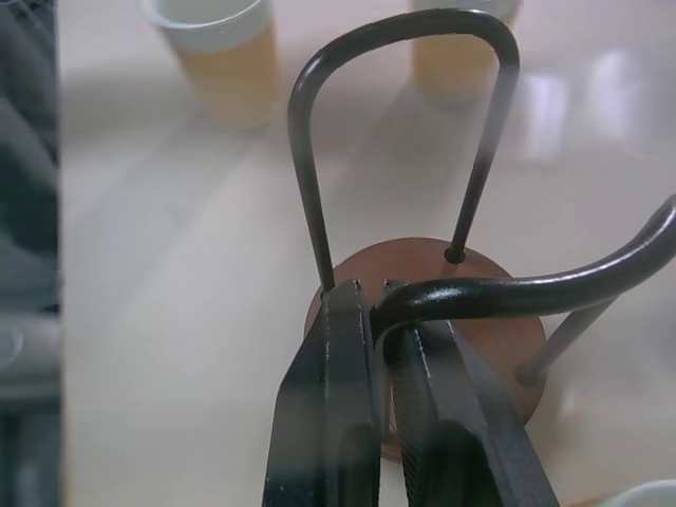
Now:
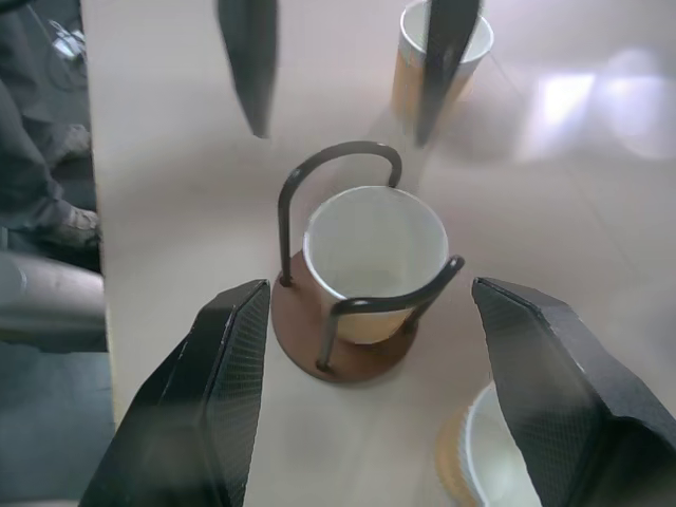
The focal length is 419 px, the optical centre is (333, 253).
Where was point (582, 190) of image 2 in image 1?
out of view
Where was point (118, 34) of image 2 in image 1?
[97, 44]
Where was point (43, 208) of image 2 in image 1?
hidden
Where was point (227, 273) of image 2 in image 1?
[213, 315]
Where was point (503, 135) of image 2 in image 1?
[570, 100]
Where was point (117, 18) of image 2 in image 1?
[97, 27]
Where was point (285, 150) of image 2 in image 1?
[285, 151]
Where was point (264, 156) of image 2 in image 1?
[259, 162]
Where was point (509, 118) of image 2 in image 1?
[577, 77]
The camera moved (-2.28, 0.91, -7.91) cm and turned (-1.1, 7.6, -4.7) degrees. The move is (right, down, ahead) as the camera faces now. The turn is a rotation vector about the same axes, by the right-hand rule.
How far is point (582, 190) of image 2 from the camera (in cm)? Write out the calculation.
In image 1: out of view, so can't triangulate
Estimated depth ≈ 36.2 cm
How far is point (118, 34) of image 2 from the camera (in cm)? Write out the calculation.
In image 1: (97, 44)
Lens distortion: small
Without the rotation = (97, 44) rotated by (1.1, -7.6, 4.7) degrees = (35, -8)
Parallax in x = 35 - 118 = -83 px
Pixels from centre = 35 - 333 = -298 px
Depth = (focal length × move right - pixels from centre × move ahead) / parallax = (419 × (-2.28) - (-298) × (-7.91)) / (-83) = (-955.32 - 2357.18) / (-83) = -3312.5 / (-83) = 39.9 cm
